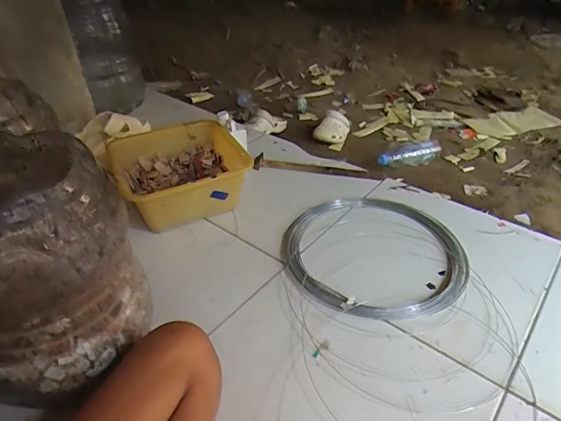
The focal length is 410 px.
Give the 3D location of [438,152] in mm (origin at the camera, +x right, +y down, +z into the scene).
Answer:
(498, -182, 1305)

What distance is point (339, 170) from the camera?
102.0 cm

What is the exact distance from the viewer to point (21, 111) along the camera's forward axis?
0.60 m

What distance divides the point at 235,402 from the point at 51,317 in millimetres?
261

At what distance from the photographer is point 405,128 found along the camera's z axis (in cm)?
152.8

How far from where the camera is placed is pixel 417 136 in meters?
1.48

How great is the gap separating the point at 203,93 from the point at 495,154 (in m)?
1.11

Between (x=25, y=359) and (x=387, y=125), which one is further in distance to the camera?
(x=387, y=125)

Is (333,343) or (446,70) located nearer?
(333,343)

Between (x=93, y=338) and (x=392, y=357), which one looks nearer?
(x=93, y=338)

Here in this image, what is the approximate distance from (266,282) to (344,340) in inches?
6.62

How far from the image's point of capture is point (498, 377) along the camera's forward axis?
59.3cm

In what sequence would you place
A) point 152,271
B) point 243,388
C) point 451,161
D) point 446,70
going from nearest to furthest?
point 243,388, point 152,271, point 451,161, point 446,70

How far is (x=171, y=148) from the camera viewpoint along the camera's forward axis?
3.359 feet

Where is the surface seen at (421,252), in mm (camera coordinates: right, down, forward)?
(267, 79, 783)

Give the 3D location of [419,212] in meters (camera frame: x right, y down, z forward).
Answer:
(0.305, 0.004, 0.910)

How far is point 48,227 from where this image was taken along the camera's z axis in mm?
418

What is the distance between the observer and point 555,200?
1090 millimetres

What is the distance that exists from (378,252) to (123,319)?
45.9 centimetres

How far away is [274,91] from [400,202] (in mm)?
1121

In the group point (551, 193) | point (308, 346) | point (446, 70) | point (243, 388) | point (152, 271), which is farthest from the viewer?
point (446, 70)

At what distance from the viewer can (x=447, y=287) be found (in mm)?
719

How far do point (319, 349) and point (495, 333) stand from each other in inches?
11.04
